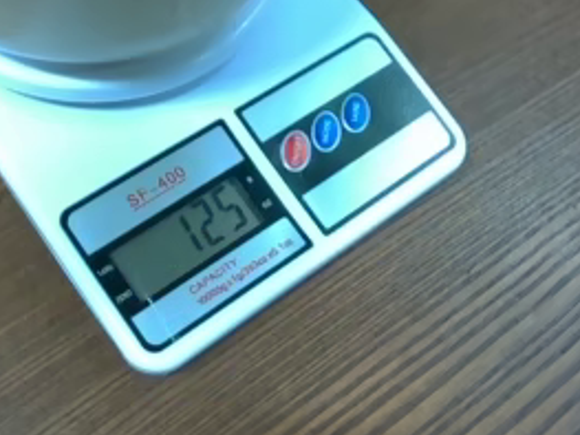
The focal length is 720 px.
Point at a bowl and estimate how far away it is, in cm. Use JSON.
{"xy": [151, 9], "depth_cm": 18.9}
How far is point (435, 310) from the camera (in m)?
0.264
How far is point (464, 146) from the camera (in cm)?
27.1
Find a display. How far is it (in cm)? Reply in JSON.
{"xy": [199, 230], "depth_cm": 24.1}
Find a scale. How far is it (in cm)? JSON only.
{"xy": [199, 186], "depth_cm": 24.6}
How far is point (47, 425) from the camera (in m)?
0.232
